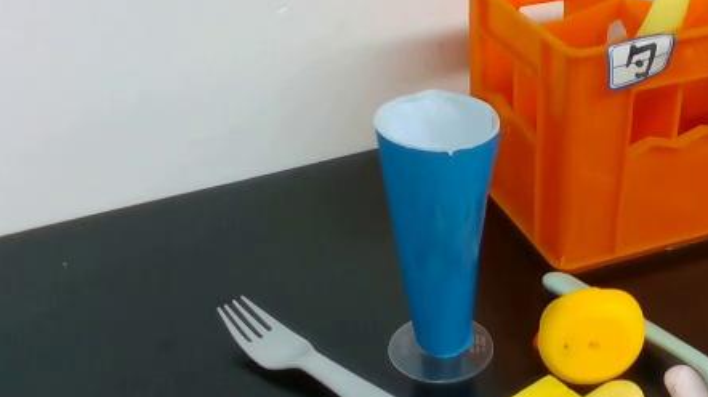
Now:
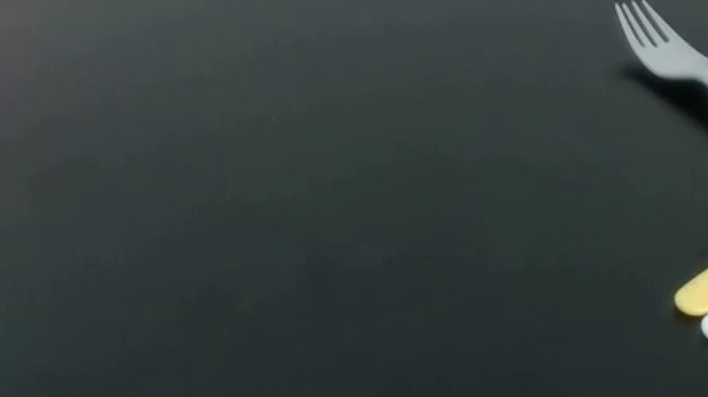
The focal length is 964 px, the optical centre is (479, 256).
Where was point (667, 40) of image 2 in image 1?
[269, 329]
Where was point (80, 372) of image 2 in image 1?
out of view
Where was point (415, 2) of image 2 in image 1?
[28, 335]
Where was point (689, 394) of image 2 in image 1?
out of view
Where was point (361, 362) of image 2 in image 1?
out of view
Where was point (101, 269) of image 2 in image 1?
out of view
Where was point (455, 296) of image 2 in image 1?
out of view
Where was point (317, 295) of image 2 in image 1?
out of view
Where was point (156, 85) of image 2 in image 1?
out of view
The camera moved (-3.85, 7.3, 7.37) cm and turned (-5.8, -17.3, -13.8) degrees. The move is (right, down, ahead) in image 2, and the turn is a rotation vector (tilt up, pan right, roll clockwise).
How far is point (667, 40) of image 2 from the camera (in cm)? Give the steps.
Match in image 1: (269, 329)
Lens distortion: small
With the camera's turn undone = (269, 329) rotated by (5.8, 17.3, 13.8) degrees = (562, 215)
Shift in y = 215 - 40 = 175 px
Pixels from centre = 215 - 256 = -41 px
Depth = (focal length · move down - pixels from centre · move ahead) / shift = (964 · 7.3 - (-41) · 7.37) / 175 = (7037.2 - (-302.17)) / 175 = 7339.37 / 175 = 41.9 cm
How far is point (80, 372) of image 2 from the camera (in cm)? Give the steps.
Match in image 1: out of view, so can't triangulate
Depth by eye ≈ 27.9 cm
